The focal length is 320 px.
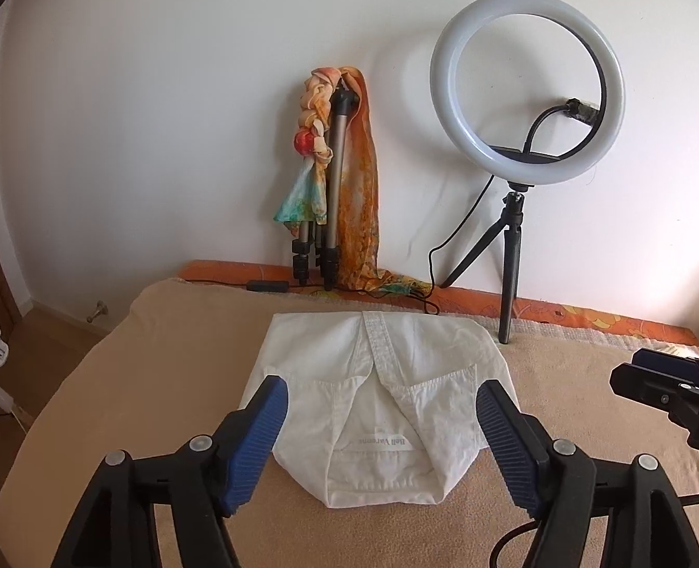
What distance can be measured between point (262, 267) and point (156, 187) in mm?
289

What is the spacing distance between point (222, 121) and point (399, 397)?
48.9 cm

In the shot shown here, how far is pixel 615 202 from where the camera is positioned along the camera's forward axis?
0.39 m

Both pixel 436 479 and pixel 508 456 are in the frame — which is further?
pixel 436 479

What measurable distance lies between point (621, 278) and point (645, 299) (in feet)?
0.36

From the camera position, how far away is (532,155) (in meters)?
0.33

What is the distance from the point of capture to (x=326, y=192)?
0.44 metres

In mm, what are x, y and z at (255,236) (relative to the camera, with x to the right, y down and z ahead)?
(-171, -86, 557)

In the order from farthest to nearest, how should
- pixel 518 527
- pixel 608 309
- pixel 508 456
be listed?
pixel 608 309 > pixel 518 527 > pixel 508 456

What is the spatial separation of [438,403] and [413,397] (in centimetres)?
2.5

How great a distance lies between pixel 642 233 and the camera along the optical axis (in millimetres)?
394

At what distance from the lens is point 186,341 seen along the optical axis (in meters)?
0.39

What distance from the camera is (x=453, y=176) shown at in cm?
44.0

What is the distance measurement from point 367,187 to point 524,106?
0.27 m

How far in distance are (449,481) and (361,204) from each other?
1.250 feet

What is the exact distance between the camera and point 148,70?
40.9 cm

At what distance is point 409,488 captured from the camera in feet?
0.74

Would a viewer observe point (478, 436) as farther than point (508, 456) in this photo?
Yes

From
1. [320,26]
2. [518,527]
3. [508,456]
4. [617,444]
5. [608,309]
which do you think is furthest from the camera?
[608,309]

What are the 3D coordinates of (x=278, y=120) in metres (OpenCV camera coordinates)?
(-0.115, -0.252, 0.441)

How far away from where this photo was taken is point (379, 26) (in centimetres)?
33.8

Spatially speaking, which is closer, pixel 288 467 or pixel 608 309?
pixel 288 467

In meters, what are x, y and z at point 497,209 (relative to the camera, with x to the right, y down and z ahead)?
(0.226, -0.117, 0.448)
